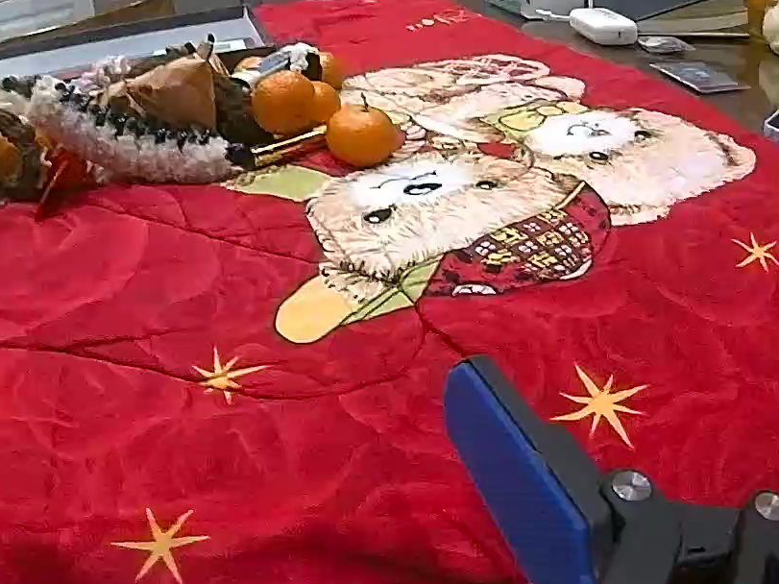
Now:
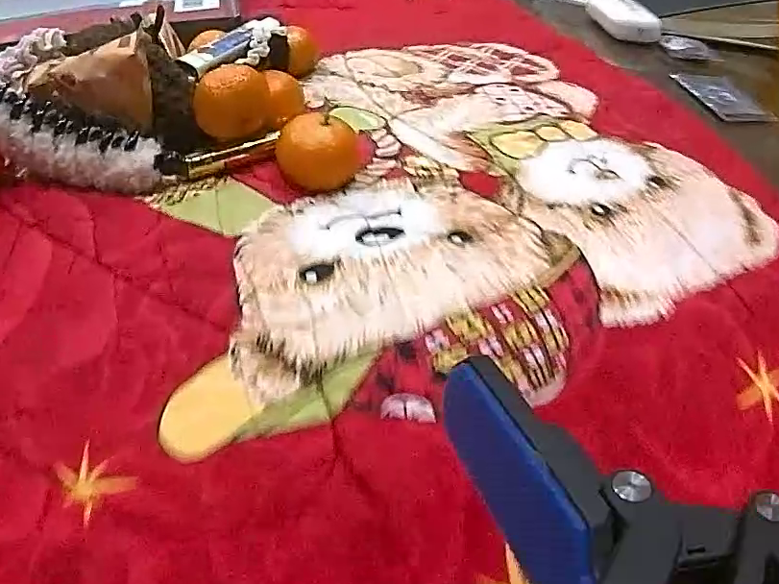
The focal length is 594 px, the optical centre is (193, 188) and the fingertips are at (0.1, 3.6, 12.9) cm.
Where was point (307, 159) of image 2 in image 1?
[354, 138]
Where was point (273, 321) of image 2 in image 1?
[350, 249]
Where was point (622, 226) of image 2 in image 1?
[619, 164]
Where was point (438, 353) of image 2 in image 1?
[487, 254]
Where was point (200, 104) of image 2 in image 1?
[258, 106]
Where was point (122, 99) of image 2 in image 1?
[192, 105]
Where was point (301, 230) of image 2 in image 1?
[357, 191]
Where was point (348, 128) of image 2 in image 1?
[383, 115]
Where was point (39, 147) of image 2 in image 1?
[123, 148]
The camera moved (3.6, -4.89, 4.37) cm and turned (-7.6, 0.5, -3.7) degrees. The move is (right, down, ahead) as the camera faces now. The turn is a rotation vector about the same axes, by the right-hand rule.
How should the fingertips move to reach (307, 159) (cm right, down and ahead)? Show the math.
Match in image 1: (354, 138)
Lens distortion: small
Corrected for the turn = (354, 138) rotated by (7.6, -0.5, 3.7) degrees = (357, 68)
Parallax in y = 68 − 159 = -91 px
Pixels from centre = 68 − 188 = -120 px
Depth = (focal length × move down − pixels from centre × move ahead) ÷ parallax = (594 × (-4.89) − (-120) × 4.37) ÷ (-91) = (-2904.66 − (-524.4)) ÷ (-91) = -2380.26 ÷ (-91) = 26.2 cm
Right of the camera = (x − centre x) × depth ÷ focal length = (307 − 193) × 26.2 ÷ 594 = 5.0 cm
Down from the camera = (y − centre y) × depth ÷ focal length = (159 − 188) × 26.2 ÷ 594 = -1.3 cm
Offset = (right, down, depth) − fingertips = (5.0, -1.3, 26.2) − (0.1, 3.6, 12.9) = (4.9, -4.9, 13.3) cm
Would closing now pinch that exact spot? no
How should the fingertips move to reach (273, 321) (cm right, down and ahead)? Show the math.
Match in image 1: (350, 249)
Lens distortion: small
Corrected for the turn = (350, 249) rotated by (7.6, -0.5, 3.7) degrees = (342, 180)
Parallax in y = 180 − 321 = -141 px
Pixels from centre = 180 − 188 = -8 px
Depth = (focal length × move down − pixels from centre × move ahead) ÷ parallax = (594 × (-4.89) − (-8) × 4.37) ÷ (-141) = (-2904.66 − (-34.96)) ÷ (-141) = -2869.7 ÷ (-141) = 20.4 cm
Right of the camera ≈ 2.8 cm
Down from the camera ≈ 4.7 cm
Offset = (right, down, depth) − fingertips = (2.8, 4.7, 20.4) − (0.1, 3.6, 12.9) = (2.7, 1.1, 7.5) cm
Would closing now pinch that exact spot? no
